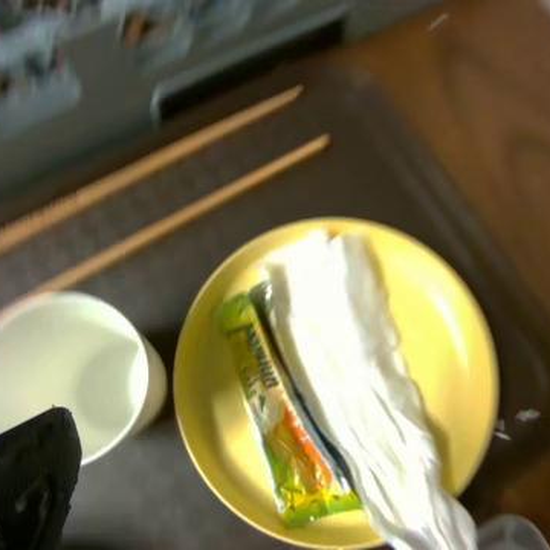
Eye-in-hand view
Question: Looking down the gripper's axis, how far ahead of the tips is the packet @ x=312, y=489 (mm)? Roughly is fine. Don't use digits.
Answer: One hundred twenty-eight millimetres

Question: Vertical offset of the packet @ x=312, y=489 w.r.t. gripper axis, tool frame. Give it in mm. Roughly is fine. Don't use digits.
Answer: Down: one hundred fifty-two millimetres

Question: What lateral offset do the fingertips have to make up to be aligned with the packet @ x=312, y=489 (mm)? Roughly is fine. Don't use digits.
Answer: Left: three millimetres

